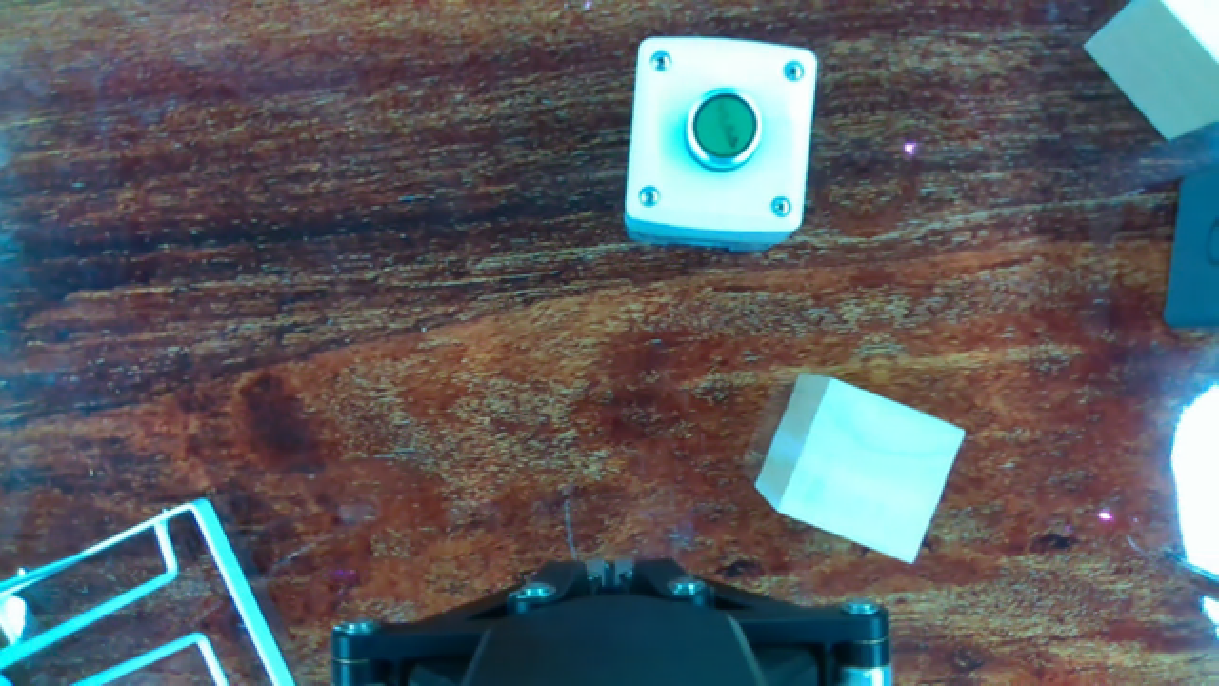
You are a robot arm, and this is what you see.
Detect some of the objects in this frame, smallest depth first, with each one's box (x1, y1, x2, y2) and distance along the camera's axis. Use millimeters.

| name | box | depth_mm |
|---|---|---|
| white cube block | [625, 38, 817, 250] | 327 |
| white cube block | [756, 375, 966, 562] | 351 |
| white cube block | [1086, 0, 1219, 139] | 368 |
| white wire rack | [0, 499, 295, 686] | 415 |

